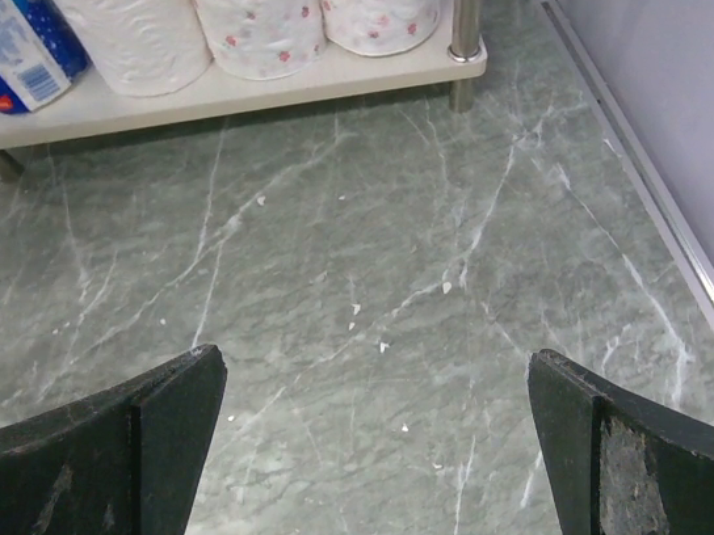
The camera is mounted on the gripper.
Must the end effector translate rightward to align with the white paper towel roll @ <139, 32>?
No

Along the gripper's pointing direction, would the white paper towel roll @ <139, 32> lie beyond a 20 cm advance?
Yes

